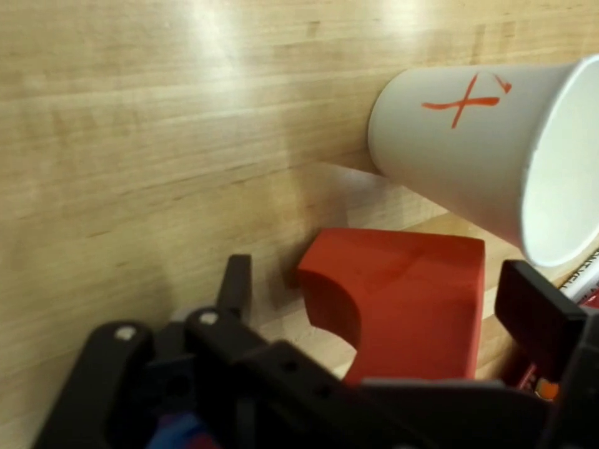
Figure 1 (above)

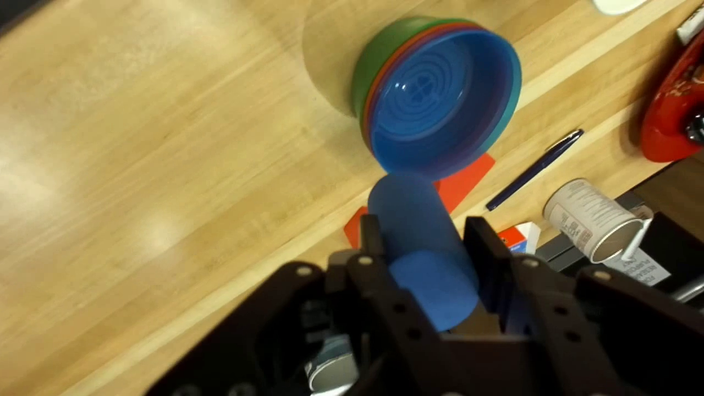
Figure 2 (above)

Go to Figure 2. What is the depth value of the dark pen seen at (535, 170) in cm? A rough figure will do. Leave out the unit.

49

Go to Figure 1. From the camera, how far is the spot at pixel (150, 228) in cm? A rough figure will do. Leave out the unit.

18

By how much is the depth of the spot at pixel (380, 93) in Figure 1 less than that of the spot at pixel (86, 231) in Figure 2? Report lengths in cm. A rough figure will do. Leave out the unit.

9

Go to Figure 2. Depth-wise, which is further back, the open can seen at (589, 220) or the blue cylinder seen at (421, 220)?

open can

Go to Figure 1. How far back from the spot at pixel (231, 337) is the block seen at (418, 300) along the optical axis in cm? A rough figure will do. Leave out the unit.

6

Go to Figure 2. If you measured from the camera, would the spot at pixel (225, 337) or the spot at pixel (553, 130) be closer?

spot at pixel (225, 337)

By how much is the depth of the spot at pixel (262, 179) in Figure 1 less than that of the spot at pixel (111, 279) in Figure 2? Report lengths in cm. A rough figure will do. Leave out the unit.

15

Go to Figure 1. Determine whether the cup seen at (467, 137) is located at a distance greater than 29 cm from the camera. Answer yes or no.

no

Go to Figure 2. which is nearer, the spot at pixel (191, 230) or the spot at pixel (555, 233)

spot at pixel (191, 230)

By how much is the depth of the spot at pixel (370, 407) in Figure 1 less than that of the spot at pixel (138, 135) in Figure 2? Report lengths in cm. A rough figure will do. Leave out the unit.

20

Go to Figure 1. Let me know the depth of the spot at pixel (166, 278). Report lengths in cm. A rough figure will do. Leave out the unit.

19

